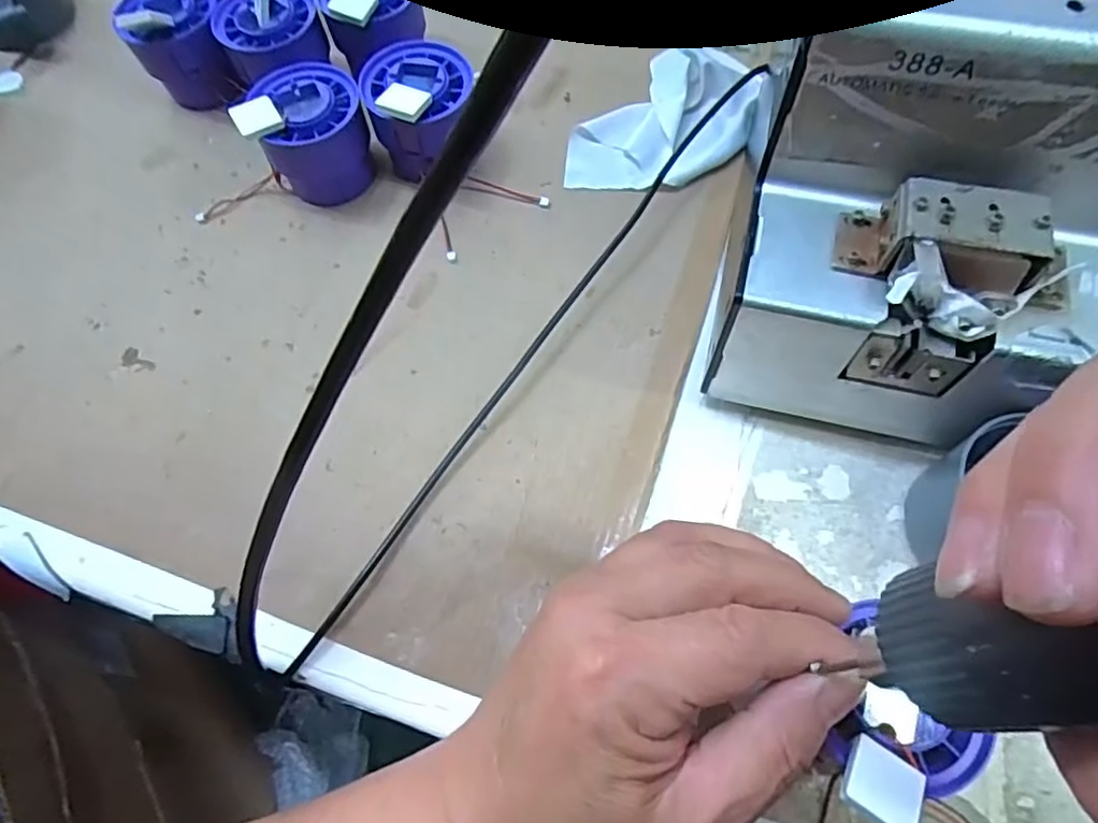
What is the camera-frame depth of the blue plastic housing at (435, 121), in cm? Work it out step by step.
Opposite edges: (415, 39), (415, 183)
Physical size parallel to the image plane ≈ 7.6 cm
Size in the image = 183 − 39 = 144 px
Focal length ≈ 640 px
Distance from the camera = focal length × physical size / size in the image = 640 × 7.6 / 144 = 33.8 cm
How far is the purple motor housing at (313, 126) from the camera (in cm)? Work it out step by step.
Opposite edges: (291, 65), (339, 205)
Physical size parallel to the image plane ≈ 7.9 cm
Size in the image = √((339 − 291)² + (205 − 65)²) = 148 px
Distance from the camera = focal length × physical size / size in the image = 640 × 7.9 / 148 = 34.2 cm
